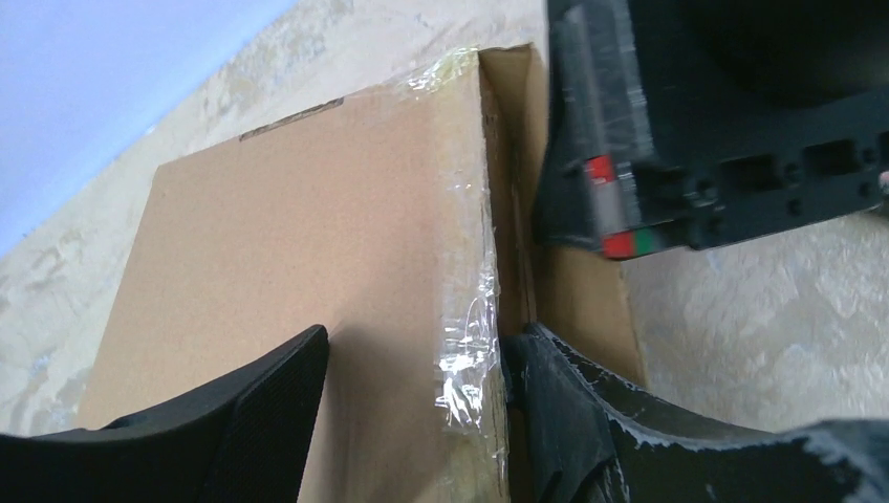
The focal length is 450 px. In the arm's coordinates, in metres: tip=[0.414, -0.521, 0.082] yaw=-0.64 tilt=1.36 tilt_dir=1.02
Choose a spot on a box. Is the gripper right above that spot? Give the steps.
Box: pixel (328, 222)
Where the gripper would land: (427, 329)
Gap right in the picture ≈ -0.037 m
Gap up in the picture ≈ 0.043 m
Picture right, in the arm's axes = (cos(yaw), sin(yaw)) = (cos(-0.64), sin(-0.64)) = (0.802, -0.597)
Picture up, in the arm's axes = (-sin(yaw), cos(yaw)) = (0.597, 0.802)
Move = gap right * picture right + gap up * picture up = -0.037 * (0.802, -0.597) + 0.043 * (0.597, 0.802) = (-0.004, 0.057) m
New position = tip + move = (0.414, -0.521) + (-0.004, 0.057) = (0.410, -0.464) m
Distance to move = sqrt((-0.004)^2 + 0.057^2) = 0.057 m
Lined up (within 0.02 m)? 0.057 >= 0.02, so no
